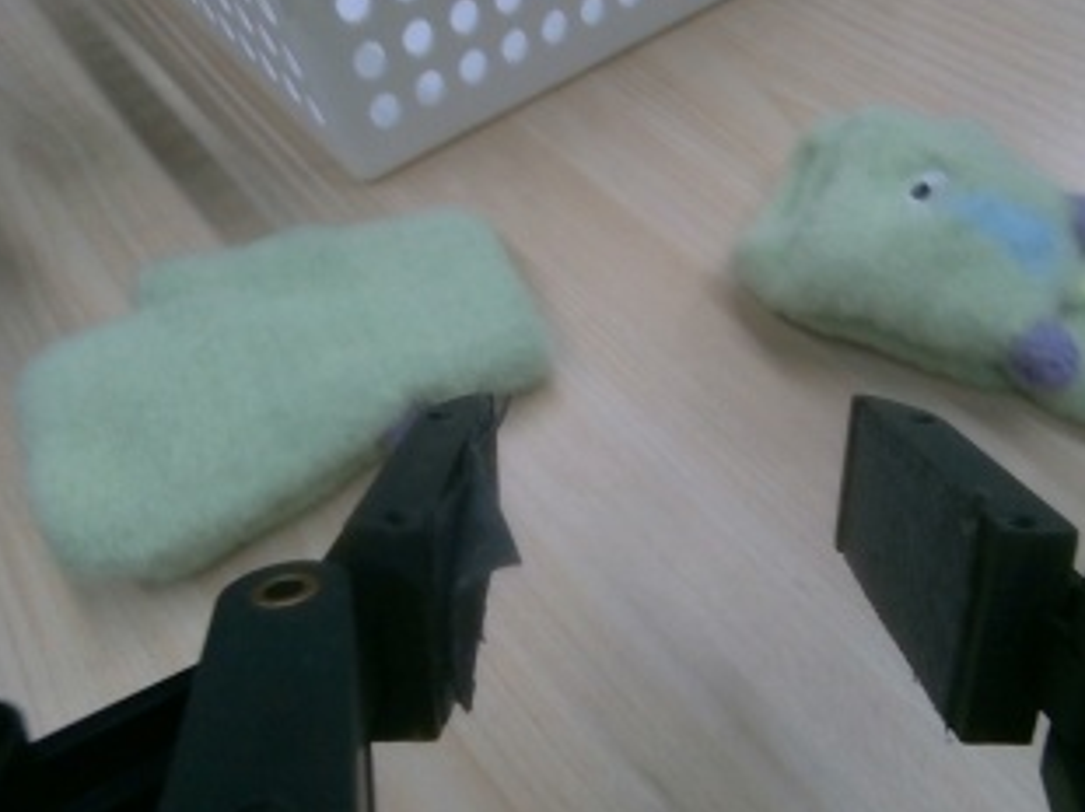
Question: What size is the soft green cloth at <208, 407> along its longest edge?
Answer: 11.3 centimeters

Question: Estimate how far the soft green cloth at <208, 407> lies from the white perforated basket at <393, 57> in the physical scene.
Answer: 10.6 centimeters

